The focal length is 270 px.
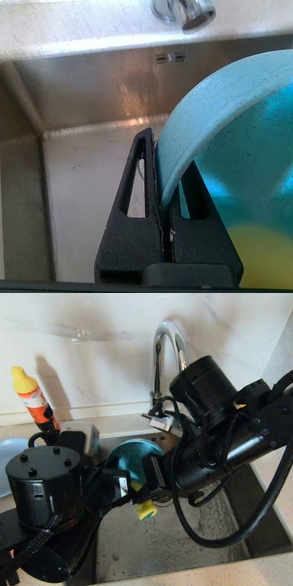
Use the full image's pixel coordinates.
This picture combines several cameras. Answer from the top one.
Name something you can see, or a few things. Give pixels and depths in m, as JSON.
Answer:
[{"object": "steel sink", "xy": [88, 102], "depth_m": 0.460}]

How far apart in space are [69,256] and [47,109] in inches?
9.99

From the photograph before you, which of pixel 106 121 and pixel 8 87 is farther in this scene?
pixel 106 121

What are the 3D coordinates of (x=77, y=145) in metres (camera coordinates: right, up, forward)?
(-0.136, 0.001, 0.510)

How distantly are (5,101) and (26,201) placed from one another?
13.7cm

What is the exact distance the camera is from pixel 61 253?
0.438m

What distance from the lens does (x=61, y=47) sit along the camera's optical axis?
0.353 metres

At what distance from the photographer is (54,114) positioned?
46.3cm

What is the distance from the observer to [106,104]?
485 millimetres

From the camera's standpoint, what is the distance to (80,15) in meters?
0.380

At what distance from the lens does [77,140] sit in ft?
1.688

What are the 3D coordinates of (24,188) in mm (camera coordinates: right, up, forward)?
(-168, -57, 352)

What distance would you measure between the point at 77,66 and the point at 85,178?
207 millimetres

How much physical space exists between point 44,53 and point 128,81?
14.5cm

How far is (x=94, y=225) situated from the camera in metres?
0.465

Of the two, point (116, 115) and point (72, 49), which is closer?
point (72, 49)

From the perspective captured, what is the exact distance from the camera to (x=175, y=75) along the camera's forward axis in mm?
465
